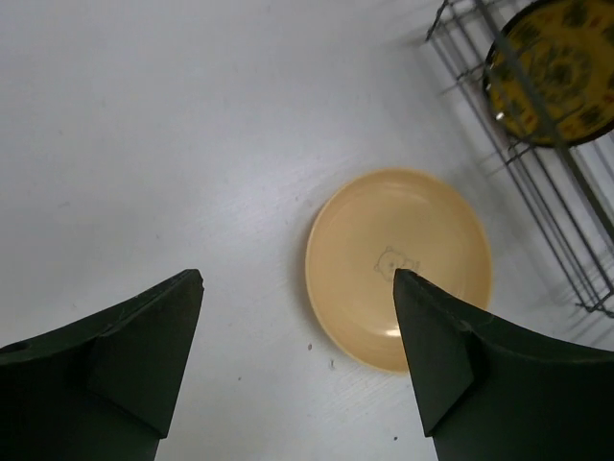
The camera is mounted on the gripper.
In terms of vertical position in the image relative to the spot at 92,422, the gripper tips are further up.
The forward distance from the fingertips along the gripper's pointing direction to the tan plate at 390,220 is 0.175 m.
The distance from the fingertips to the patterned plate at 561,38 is 0.401 m.
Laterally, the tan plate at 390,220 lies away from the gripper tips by 0.090 m right.
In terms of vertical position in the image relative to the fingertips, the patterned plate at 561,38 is further up.
